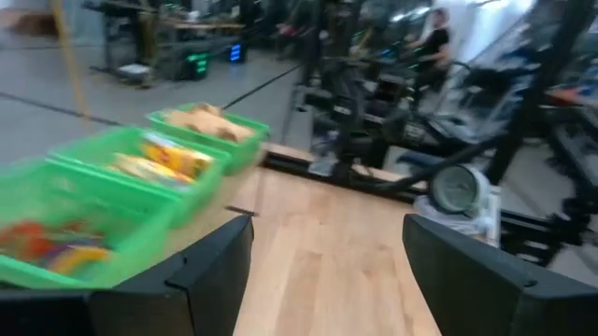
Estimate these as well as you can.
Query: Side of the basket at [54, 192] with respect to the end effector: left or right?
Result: Left.
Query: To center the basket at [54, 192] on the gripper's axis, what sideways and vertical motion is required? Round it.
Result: 0.25 m to the left / 0.06 m down.
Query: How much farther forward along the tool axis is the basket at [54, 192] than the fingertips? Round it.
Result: 0.16 m.
